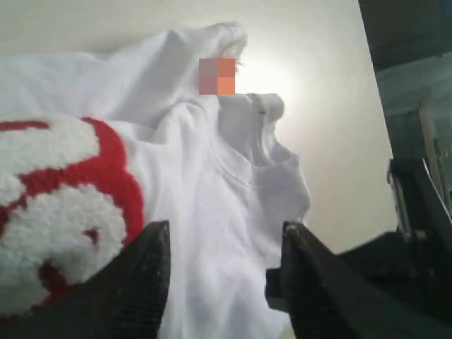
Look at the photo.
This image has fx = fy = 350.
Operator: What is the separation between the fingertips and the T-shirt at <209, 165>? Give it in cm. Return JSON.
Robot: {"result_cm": 11.2}
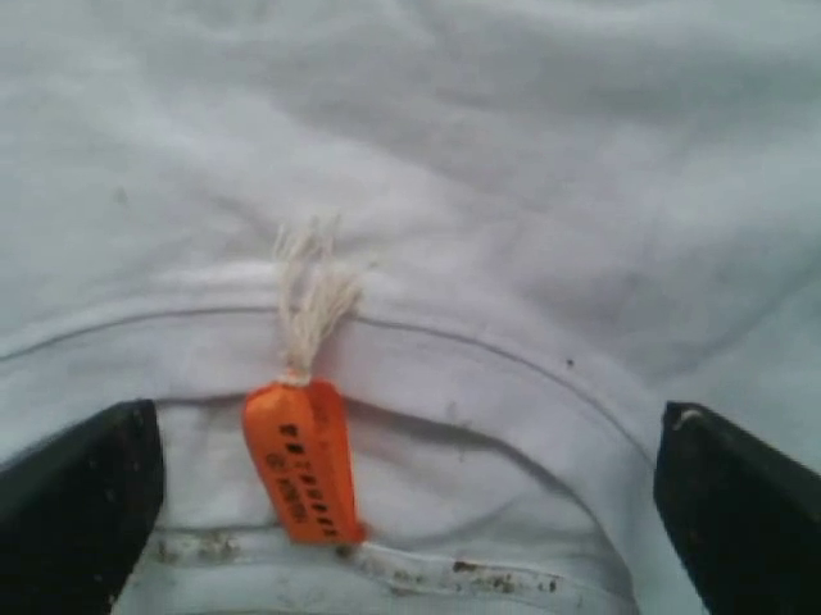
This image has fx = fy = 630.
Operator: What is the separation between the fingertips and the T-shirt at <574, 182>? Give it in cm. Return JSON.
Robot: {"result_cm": 5.8}
